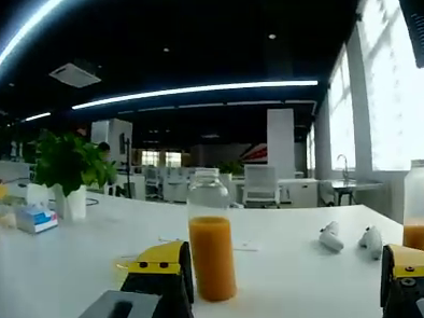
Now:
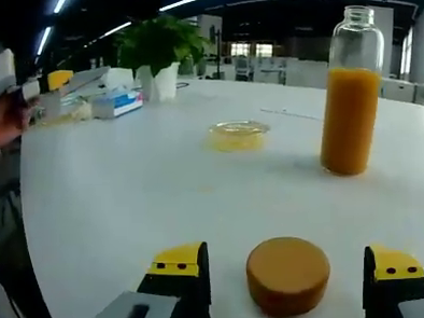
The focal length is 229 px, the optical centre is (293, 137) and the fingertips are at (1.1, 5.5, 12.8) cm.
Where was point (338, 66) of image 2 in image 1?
[193, 214]
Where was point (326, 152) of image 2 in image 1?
[200, 283]
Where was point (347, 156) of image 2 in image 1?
[215, 287]
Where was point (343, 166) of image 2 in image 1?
[214, 295]
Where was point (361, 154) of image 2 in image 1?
[226, 284]
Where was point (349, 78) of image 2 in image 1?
[203, 225]
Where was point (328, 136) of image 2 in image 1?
[198, 271]
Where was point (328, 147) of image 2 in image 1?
[200, 279]
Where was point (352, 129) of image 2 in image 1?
[213, 265]
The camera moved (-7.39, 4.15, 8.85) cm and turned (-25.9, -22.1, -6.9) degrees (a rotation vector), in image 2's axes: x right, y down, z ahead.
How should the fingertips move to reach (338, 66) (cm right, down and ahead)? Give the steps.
In image 1: (193, 214)
Lens distortion: too large to triangulate
Depth ≈ 25.9 cm
Right of the camera ≈ 5.4 cm
Down from the camera ≈ -8.4 cm
From the fingertips = (right, down, depth) − fingertips = (5.4, -8.4, 25.9) − (1.1, 5.5, 12.8) = (4.3, -13.9, 13.1) cm
Between the fingers? no
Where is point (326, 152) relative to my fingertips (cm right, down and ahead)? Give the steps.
In image 1: (200, 283)
Lens distortion: too large to triangulate
Depth ≈ 29.6 cm
Right of the camera = (x − centre x) × depth ÷ focal length = (326 − 293) × 29.6 ÷ 229 = 4.3 cm
Down from the camera = (y − centre y) × depth ÷ focal length = (152 − 137) × 29.6 ÷ 229 = 1.9 cm
From the fingertips = (right, down, depth) − fingertips = (4.3, 1.9, 29.6) − (1.1, 5.5, 12.8) = (3.2, -3.6, 16.8) cm
Between the fingers? no
